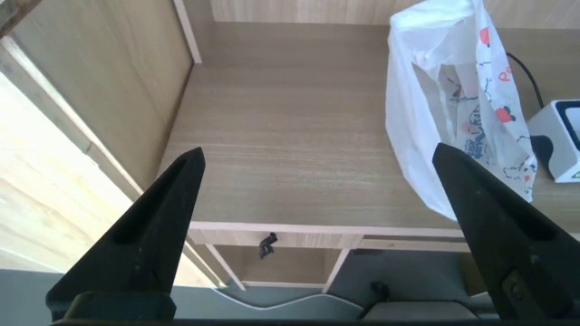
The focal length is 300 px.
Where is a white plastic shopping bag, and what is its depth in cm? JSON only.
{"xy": [454, 107], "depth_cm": 50.7}
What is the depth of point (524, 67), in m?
0.526
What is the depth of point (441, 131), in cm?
48.4
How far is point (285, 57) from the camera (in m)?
0.580
